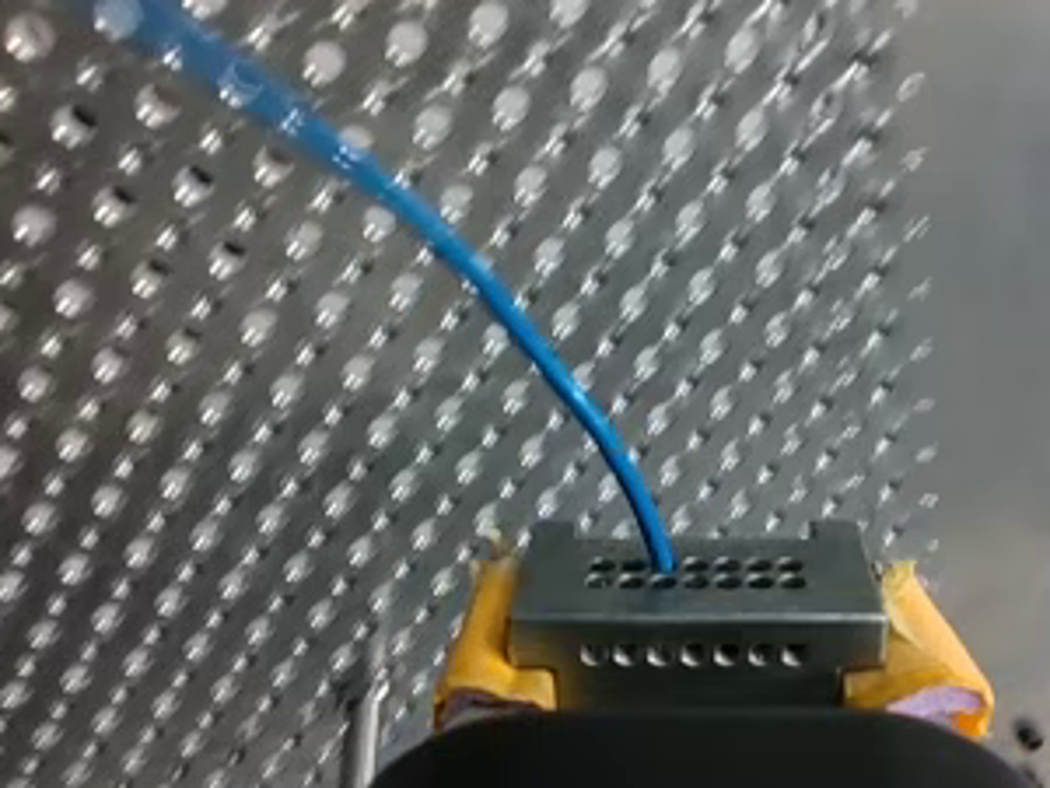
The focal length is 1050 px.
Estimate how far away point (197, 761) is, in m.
0.37
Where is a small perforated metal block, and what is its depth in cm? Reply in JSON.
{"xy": [740, 632], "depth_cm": 11.4}
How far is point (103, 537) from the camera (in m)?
0.32
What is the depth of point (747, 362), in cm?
32.0
